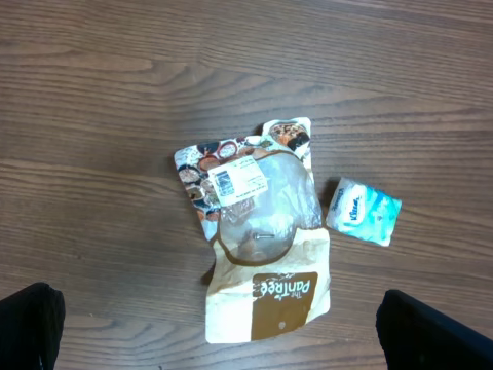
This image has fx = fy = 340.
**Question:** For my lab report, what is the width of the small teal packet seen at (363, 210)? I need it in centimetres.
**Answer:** The small teal packet seen at (363, 210): about 7.3 cm.

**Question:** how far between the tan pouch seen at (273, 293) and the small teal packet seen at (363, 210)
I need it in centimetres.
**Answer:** Roughly 12.2 cm in a straight line.

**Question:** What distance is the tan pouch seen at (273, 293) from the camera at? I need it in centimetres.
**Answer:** Roughly 32.5 cm.

